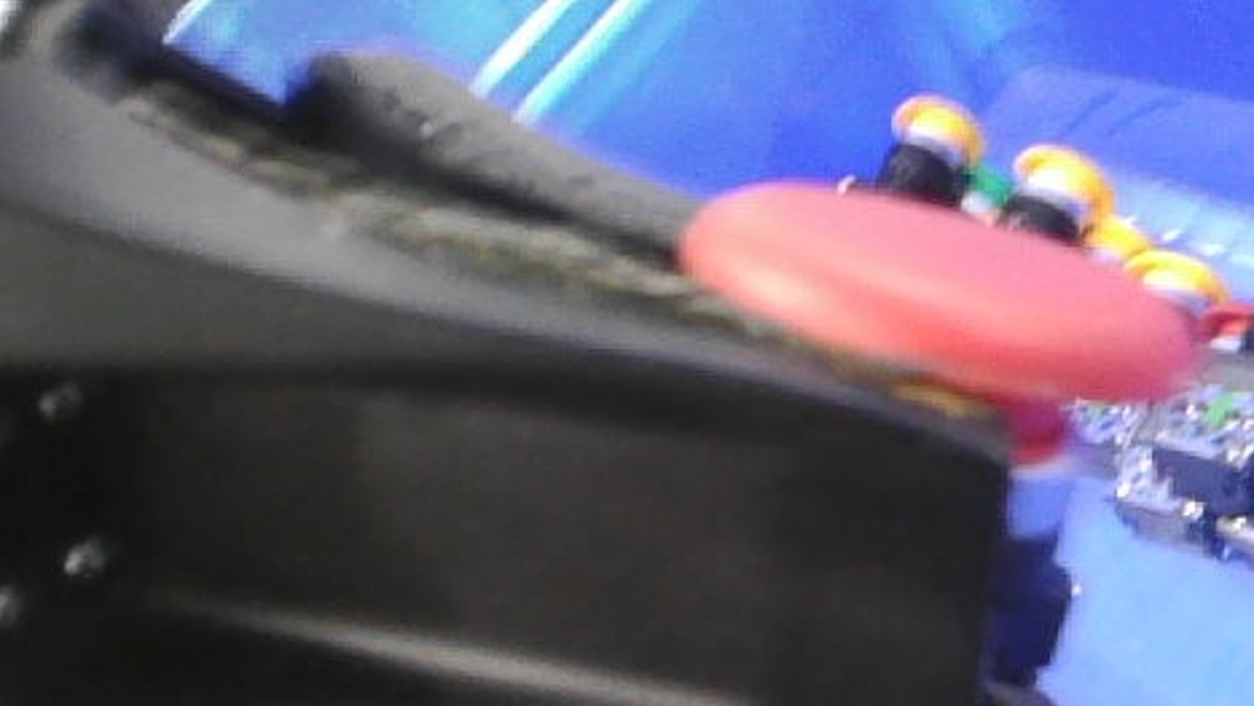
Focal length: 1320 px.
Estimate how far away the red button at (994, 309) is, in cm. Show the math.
Real span ≈ 3.6 cm
Endpoints: (691, 224), (1190, 365)
Span in the image = √((1190 − 691)² + (365 − 224)²) = 519 px
Depth = focal length × real span / span in the image = 1320 × 3.6 / 519 = 9.2 cm
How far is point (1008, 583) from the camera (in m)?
0.098
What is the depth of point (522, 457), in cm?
8.4
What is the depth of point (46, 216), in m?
0.076
